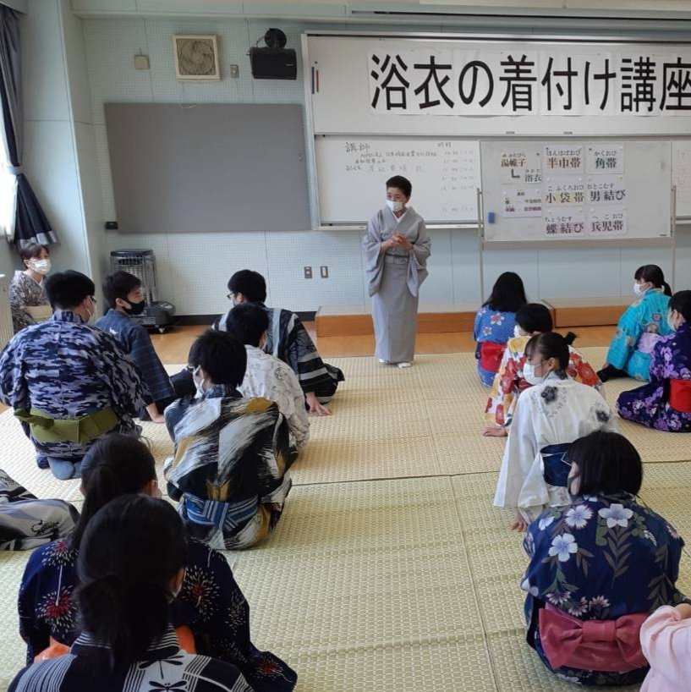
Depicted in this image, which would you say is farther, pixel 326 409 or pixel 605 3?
pixel 605 3

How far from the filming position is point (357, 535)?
7.52 ft

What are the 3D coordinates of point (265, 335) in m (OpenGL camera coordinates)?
(-0.37, 0.05, -2.91)

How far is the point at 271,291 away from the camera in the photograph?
630cm

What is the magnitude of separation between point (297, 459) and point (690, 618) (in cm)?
209

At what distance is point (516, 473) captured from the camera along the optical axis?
220cm

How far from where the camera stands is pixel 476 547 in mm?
2168

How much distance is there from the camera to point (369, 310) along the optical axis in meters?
5.81

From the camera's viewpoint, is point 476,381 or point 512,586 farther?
point 476,381

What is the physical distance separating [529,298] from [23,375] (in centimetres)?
495

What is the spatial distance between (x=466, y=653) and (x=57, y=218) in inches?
206

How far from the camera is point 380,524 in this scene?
2363mm

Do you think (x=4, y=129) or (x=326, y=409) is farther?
(x=4, y=129)

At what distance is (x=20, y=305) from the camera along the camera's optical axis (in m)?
4.52

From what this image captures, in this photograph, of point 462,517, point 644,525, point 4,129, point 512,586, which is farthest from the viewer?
point 4,129

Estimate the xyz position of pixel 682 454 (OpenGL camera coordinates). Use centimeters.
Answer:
(153, -49, -288)

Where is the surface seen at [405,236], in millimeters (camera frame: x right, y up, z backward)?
(428, 780, -4512)

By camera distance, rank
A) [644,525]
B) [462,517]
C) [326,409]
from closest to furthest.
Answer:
[644,525] < [462,517] < [326,409]

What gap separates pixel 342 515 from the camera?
2443mm

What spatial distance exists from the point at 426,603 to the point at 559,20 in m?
5.61

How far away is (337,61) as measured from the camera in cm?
565

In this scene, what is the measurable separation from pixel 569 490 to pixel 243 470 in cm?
103

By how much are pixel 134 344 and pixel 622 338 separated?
2.94 metres
